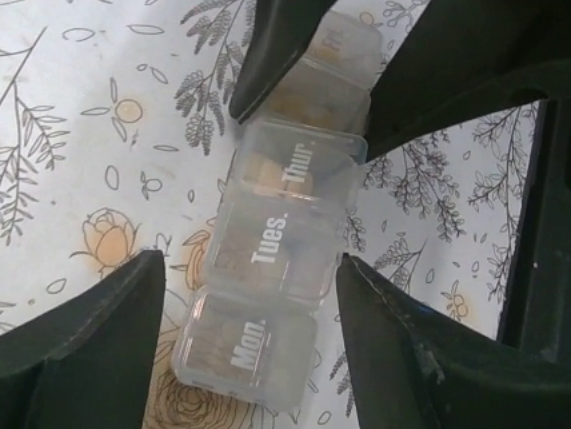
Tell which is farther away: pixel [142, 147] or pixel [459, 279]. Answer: pixel [459, 279]
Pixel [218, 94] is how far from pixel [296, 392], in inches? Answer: 4.3 inches
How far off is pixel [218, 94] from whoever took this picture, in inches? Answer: 7.7 inches
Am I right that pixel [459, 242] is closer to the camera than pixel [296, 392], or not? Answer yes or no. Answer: no
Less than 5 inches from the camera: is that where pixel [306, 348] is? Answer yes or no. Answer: no
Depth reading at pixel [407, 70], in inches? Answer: 7.1 inches
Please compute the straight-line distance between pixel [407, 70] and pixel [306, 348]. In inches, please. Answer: 4.0 inches
